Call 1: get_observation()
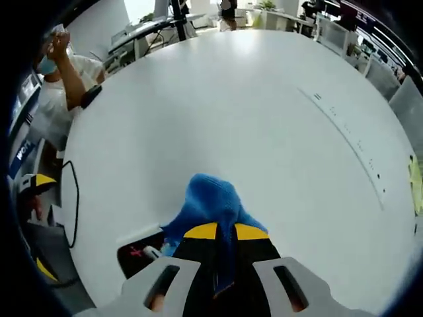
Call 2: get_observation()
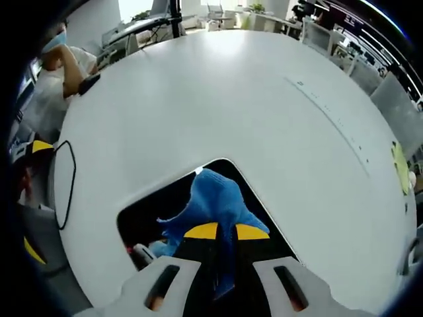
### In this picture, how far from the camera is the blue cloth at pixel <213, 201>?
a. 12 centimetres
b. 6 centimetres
a

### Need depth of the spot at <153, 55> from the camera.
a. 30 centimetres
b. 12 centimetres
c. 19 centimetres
a

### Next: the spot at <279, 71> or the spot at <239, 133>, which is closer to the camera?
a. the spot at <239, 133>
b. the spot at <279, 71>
a

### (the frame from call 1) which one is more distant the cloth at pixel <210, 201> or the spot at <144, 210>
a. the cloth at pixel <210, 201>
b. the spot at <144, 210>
b

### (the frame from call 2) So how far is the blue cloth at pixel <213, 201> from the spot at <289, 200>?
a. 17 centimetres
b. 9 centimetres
b

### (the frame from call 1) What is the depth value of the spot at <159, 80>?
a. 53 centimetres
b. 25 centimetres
b

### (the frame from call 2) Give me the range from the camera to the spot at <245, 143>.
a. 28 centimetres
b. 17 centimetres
b

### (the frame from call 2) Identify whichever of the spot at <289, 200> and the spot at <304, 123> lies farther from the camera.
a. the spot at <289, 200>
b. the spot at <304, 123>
b

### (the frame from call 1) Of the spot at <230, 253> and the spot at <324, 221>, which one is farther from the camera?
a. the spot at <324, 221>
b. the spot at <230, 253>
a

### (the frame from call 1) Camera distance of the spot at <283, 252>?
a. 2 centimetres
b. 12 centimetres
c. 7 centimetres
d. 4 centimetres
b

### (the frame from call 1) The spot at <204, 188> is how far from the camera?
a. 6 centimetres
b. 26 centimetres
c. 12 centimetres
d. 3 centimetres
c

